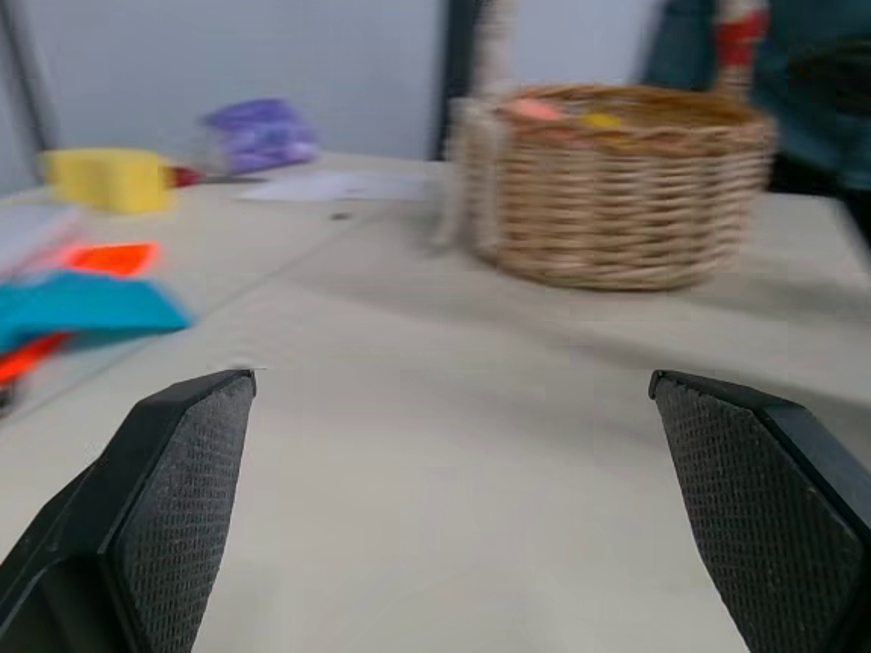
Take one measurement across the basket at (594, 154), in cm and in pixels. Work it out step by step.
Actual size ≈ 21.1 cm
Edge pixels: (453, 107), (751, 208)
Size in pixels = √((751 − 453)² + (208 − 107)²) = 315 px
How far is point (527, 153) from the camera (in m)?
0.374
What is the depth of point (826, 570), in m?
0.061
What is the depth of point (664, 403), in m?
0.098
